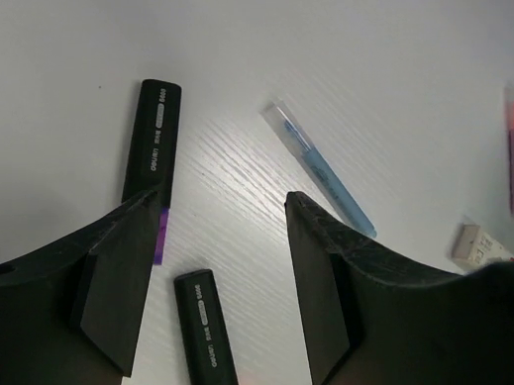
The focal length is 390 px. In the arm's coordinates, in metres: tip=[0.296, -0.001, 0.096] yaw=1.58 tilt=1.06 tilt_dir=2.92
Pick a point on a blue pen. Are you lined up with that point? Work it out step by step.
Blue pen: at (280, 120)
Where the gripper would land if lowered vertically: (172, 201)
Offset right in the image ≈ 0.072 m
Offset up in the image ≈ 0.053 m
Image right, in the arm's axes = (cos(yaw), sin(yaw)) = (cos(1.58), sin(1.58)) = (-0.009, 1.000)
Image up, in the arm's axes = (-sin(yaw), cos(yaw)) = (-1.000, -0.009)
Move = offset right · image right + offset up · image up = 0.072 · (-0.009, 1.000) + 0.053 · (-1.000, -0.009) = (-0.054, 0.072) m
Goal = tip + move = (0.296, -0.001) + (-0.054, 0.072) = (0.242, 0.071) m
Length of the move = √((-0.054)² + 0.072²) = 0.090 m
Lined up (within 0.02 m)? 0.090 ≥ 0.02, so no
